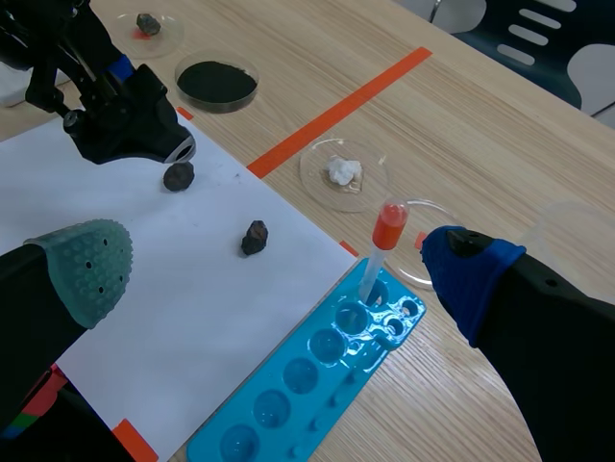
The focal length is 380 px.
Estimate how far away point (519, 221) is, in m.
0.38
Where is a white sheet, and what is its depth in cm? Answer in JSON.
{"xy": [204, 312], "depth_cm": 28.5}
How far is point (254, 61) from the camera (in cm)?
44.4
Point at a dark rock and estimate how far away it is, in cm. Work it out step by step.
Location: (255, 241)
Endpoints: (247, 254), (264, 224)
Span in the image = √((264 - 247)² + (254 - 224)²) = 34 px
Actual span ≈ 2.8 cm
Distance = focal length · actual span / span in the image = 380 · 2.8 / 34 = 31.3 cm
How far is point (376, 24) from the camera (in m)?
0.52
